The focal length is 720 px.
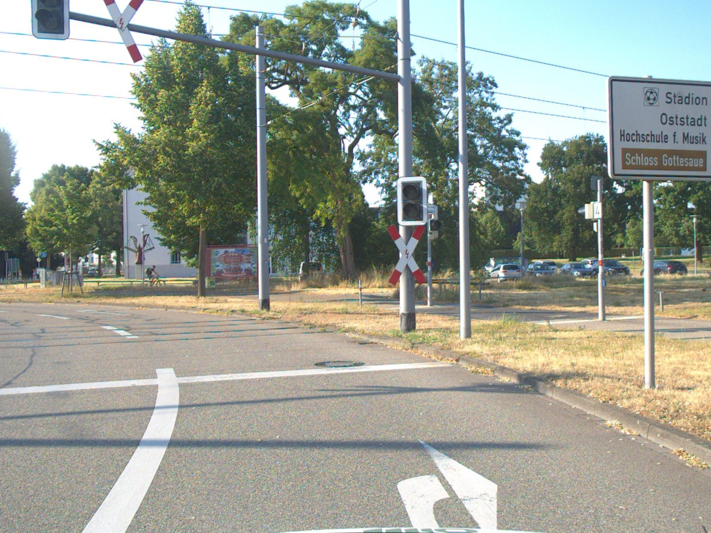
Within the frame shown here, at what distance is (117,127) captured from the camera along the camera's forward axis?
30.2 m

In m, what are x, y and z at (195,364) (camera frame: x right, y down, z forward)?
(-2.50, 1.47, 11.31)

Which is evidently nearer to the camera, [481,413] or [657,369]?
[481,413]

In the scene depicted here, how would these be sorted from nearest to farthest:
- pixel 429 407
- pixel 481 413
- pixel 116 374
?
pixel 481 413 < pixel 429 407 < pixel 116 374

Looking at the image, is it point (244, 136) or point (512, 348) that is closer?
point (512, 348)

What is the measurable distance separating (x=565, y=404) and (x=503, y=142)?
3573 cm

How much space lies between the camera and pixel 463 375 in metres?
9.82

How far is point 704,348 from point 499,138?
3378 cm

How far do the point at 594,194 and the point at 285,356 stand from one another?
10.2m

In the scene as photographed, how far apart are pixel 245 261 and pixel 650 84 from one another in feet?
114

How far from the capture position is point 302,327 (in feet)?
59.5

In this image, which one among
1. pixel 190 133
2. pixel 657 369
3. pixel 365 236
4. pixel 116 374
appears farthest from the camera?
pixel 365 236

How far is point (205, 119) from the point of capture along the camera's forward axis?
25.9 meters

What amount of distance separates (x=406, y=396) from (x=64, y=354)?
7.44 metres

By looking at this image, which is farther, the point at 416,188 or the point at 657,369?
the point at 416,188

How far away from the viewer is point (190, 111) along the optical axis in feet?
83.6

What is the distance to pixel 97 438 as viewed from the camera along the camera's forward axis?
6574mm

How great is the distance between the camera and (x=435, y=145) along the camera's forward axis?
39.0 meters

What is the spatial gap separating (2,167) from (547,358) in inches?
1605

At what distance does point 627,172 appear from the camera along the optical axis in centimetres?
800

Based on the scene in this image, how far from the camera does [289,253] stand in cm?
4423

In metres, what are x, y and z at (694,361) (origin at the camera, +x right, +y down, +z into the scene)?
(4.78, 1.28, 9.96)

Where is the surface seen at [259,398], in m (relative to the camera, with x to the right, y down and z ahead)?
(-1.11, 1.46, 8.37)
